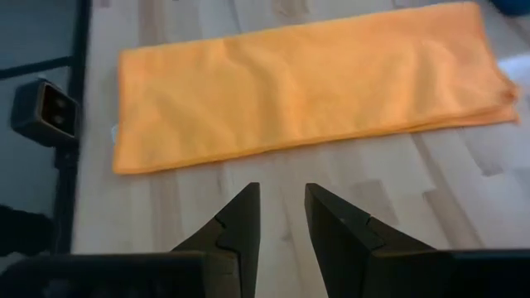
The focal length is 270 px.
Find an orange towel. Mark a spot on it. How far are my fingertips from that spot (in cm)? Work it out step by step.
Where the fingertips would meet: at (289, 192), depth ≈ 10.9 cm
Orange towel: at (387, 73), depth ≈ 28.5 cm
Forward = object depth - fingertip depth = 28.5 - 10.9 = 17.6 cm
Right of the fingertips ≈ 12.1 cm
Down from the fingertips ≈ -9.7 cm
Straight-line distance = sqrt(forward^2 + right^2 + down^2) = sqrt(17.6^2 + 12.1^2 + (-9.7)^2) = 23.5 cm
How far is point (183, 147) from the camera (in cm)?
26.1
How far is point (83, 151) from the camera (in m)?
0.269
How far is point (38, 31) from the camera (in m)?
0.344
